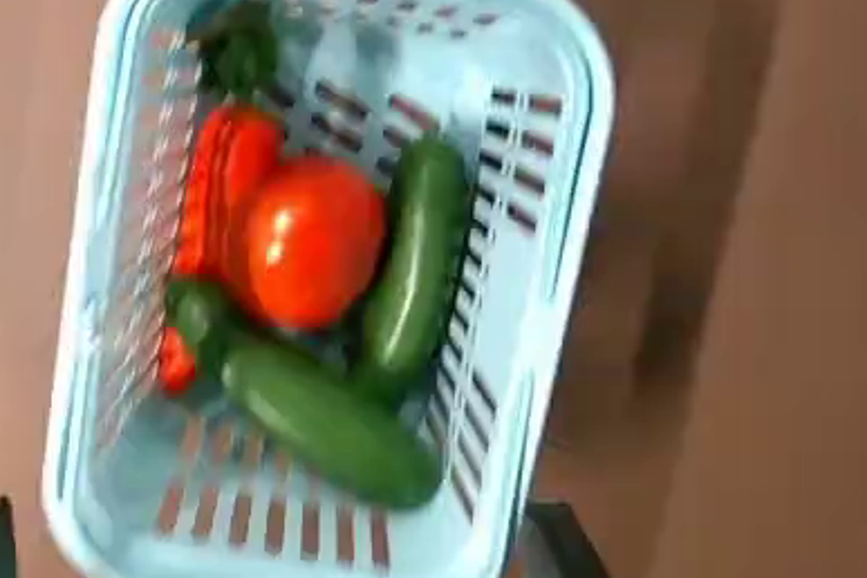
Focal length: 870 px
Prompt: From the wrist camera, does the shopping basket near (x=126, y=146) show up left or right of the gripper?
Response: Should be left.

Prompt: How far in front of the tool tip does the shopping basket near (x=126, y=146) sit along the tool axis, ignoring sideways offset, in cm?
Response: Still 19.7 cm.

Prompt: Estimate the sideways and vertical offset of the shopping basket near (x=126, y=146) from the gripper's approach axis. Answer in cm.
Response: Move 7.0 cm left and 5.6 cm up.

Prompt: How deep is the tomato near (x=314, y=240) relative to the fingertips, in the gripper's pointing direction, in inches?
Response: Around 10.6 in to go.

